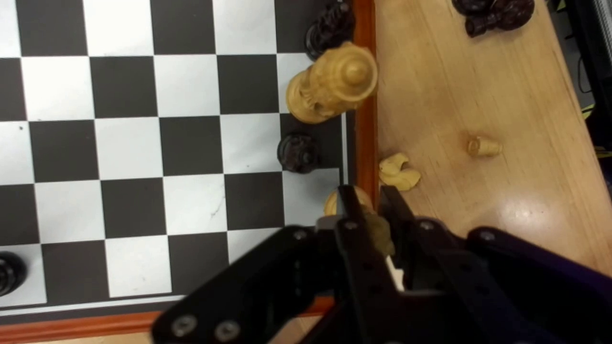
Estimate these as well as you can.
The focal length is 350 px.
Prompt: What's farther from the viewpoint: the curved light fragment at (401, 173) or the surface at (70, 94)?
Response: the curved light fragment at (401, 173)

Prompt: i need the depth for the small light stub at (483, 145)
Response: approx. 264 millimeters

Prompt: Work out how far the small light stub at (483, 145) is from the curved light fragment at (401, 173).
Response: approx. 65 millimeters

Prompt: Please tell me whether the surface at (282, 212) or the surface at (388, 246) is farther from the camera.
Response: the surface at (282, 212)

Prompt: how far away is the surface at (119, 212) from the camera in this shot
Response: approx. 233 millimeters

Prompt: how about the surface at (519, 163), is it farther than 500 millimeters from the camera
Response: no

